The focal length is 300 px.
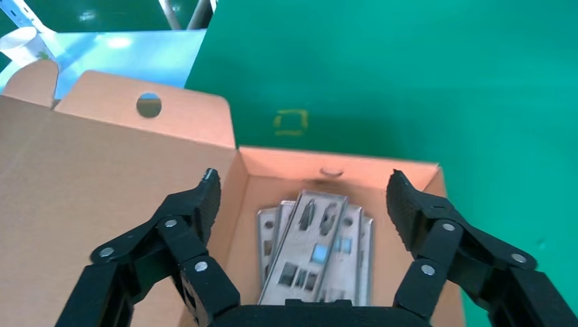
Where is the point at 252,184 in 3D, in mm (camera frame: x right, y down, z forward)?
(-40, 19, 321)

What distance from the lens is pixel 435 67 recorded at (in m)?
0.379

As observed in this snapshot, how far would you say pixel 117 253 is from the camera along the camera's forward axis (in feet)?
0.320

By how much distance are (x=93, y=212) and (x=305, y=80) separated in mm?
274

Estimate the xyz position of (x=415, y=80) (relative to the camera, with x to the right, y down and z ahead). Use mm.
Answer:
(158, -110, 371)

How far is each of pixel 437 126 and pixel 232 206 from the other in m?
0.243

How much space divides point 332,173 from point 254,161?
0.263ft

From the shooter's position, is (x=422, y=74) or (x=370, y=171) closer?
(x=370, y=171)

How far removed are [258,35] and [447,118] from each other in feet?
0.910

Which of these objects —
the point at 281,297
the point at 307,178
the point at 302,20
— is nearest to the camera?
the point at 281,297

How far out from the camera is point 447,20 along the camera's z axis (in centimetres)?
42.1

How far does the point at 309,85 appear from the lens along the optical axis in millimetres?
377

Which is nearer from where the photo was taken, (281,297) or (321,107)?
(281,297)

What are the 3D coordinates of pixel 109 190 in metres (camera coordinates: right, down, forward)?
(-0.165, 0.021, 0.269)

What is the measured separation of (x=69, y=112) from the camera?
308 mm

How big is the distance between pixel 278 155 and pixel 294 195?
0.159 feet

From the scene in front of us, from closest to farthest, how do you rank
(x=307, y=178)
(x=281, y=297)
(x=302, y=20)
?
1. (x=281, y=297)
2. (x=307, y=178)
3. (x=302, y=20)

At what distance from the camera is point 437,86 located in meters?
0.363

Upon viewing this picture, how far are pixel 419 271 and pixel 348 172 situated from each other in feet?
0.692

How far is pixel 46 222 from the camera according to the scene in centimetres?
25.7

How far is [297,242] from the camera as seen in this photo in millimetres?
271

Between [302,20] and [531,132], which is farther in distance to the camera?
[302,20]

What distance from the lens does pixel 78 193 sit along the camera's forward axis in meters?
0.268
